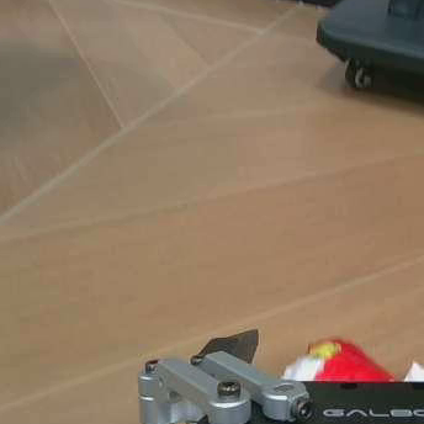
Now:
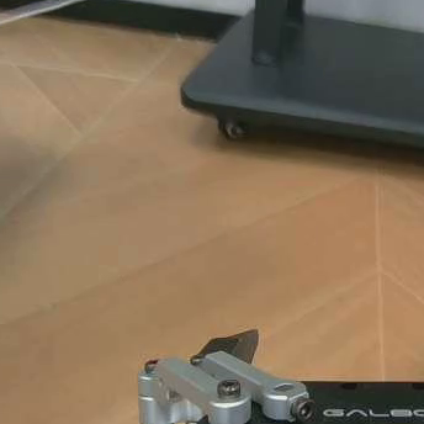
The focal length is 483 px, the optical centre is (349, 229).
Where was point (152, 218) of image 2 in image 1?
[279, 145]
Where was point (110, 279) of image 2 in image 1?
[239, 189]
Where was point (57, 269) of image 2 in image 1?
[187, 173]
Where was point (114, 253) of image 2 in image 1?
[242, 168]
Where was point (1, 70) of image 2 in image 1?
[137, 12]
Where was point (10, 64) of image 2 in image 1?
[145, 8]
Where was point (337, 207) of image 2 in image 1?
out of view
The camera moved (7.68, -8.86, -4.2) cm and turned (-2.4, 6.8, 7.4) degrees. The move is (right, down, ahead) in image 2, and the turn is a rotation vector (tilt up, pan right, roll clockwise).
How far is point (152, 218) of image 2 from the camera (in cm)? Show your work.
Match in image 1: (279, 145)
Lens distortion: small
Without the rotation = (279, 145) rotated by (2.4, -6.8, -7.4) degrees = (206, 135)
Shift in y = 135 − 218 = -83 px
Pixels from centre = 135 − 229 = -94 px
Depth = (focal length × move down − pixels from centre × move ahead) / shift = (483 × (-8.86) − (-94) × (-4.2)) / (-83) = (-4279.38 − 394.8) / (-83) = -4674.18 / (-83) = 56.3 cm
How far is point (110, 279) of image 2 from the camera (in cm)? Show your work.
Match in image 1: (239, 189)
Lens distortion: small
Without the rotation = (239, 189) rotated by (2.4, -6.8, -7.4) degrees = (171, 186)
Shift in y = 186 − 279 = -93 px
Pixels from centre = 186 − 229 = -43 px
Depth = (focal length × move down − pixels from centre × move ahead) / shift = (483 × (-8.86) − (-43) × (-4.2)) / (-93) = (-4279.38 − 180.6) / (-93) = -4459.98 / (-93) = 48.0 cm
